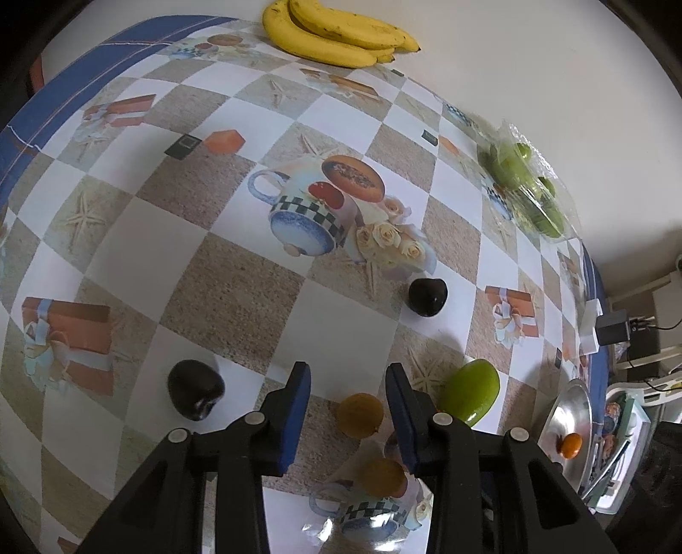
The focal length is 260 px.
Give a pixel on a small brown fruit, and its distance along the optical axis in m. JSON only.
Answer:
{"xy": [360, 415], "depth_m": 0.124}

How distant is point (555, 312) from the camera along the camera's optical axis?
10.42 inches

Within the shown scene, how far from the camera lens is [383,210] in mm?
187

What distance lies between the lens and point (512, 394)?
19.9 centimetres

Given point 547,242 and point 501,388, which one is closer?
point 501,388

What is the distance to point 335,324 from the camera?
0.153m

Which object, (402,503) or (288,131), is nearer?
(402,503)

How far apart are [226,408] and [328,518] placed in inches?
3.64

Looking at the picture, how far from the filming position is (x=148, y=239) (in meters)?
0.121

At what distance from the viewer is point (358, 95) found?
220 mm

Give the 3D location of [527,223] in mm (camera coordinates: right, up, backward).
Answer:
(247, 104, -284)

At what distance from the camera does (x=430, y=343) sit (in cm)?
17.5

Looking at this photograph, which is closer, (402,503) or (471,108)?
(402,503)

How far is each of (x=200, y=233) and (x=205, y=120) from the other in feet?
0.353

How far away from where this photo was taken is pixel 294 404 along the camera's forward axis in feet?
0.271

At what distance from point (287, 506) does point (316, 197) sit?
196mm

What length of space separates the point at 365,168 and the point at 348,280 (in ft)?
0.321

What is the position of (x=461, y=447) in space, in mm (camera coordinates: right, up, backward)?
(34, -43, -62)
